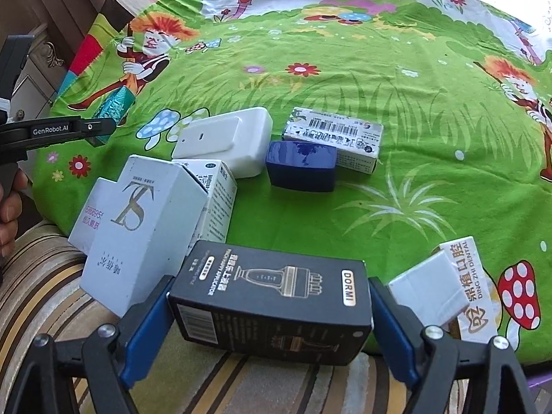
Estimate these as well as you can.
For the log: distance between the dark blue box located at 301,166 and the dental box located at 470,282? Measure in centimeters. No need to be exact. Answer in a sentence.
The dental box located at 470,282 lies at a distance from the dark blue box located at 301,166 of about 14 centimeters.
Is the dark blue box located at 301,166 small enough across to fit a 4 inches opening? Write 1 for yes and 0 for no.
1
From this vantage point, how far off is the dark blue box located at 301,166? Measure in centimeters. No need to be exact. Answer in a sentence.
From where the picture was taken, the dark blue box located at 301,166 is about 17 centimeters away.
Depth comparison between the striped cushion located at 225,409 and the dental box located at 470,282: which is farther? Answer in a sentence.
Between the striped cushion located at 225,409 and the dental box located at 470,282, the object deeper in the scene is the dental box.
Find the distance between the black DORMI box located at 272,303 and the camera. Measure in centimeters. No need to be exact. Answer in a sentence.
The camera is separated from the black DORMI box located at 272,303 by 9 centimeters.
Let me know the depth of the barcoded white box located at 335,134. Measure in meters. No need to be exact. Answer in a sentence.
The barcoded white box located at 335,134 is at a depth of 0.18 meters.
